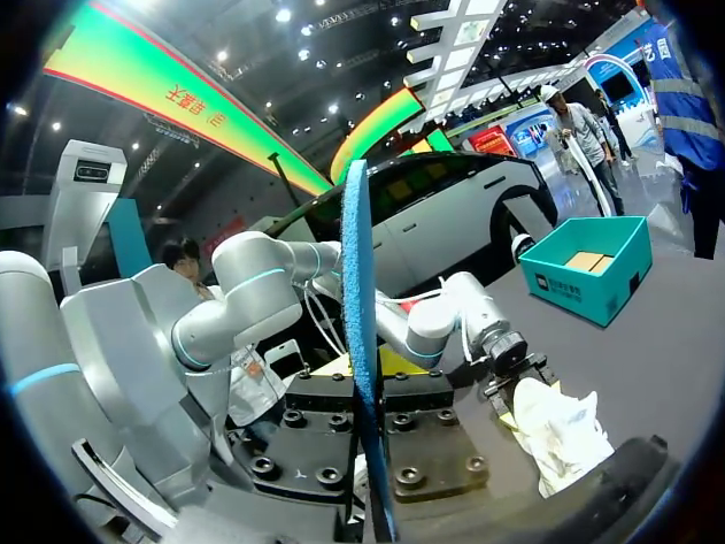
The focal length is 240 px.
Looking through the camera, the point at (248, 261) is about 0.37 m away.
The point at (364, 143) is at a depth of 6.26 m.
The actual distance between the point at (200, 166) and the point at (179, 285) is close to 6.29 m.
Of the point at (379, 97) and the point at (200, 166), the one nearer the lens is the point at (200, 166).
The depth of the point at (284, 155) exceeds that of the point at (396, 239) by 3.32 m.
